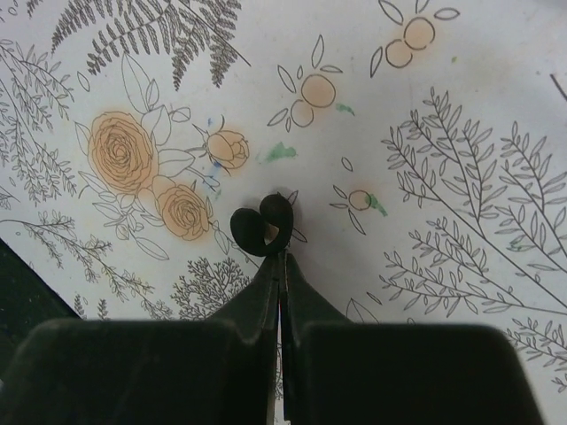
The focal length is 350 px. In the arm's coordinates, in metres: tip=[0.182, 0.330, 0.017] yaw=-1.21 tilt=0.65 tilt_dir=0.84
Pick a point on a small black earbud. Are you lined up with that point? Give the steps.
Small black earbud: pixel (249, 223)
Going straight down, the gripper lands at: (283, 257)
Offset right in the picture: about -0.012 m
Offset up in the picture: about 0.016 m
Picture right, in the arm's axes = (cos(yaw), sin(yaw)) = (cos(-1.21), sin(-1.21)) = (0.353, -0.936)
Picture up, in the arm's axes = (-sin(yaw), cos(yaw)) = (0.936, 0.353)
Move = offset right * picture right + offset up * picture up = -0.012 * (0.353, -0.936) + 0.016 * (0.936, 0.353) = (0.011, 0.017) m
New position = tip + move = (0.182, 0.330) + (0.011, 0.017) = (0.193, 0.347) m
Length of the move = sqrt(0.011^2 + 0.017^2) = 0.02025 m
Lined up (within 0.02 m)? 0.02025 >= 0.02, so no
